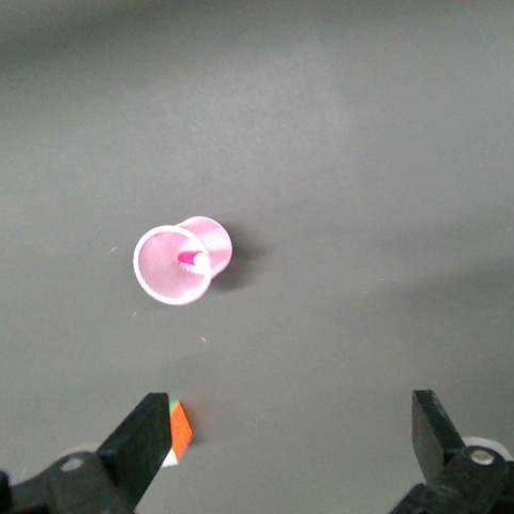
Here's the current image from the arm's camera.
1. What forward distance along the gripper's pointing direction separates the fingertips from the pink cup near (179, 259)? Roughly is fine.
15 in along the approach axis.
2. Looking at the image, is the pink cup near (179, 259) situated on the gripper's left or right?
That's left.
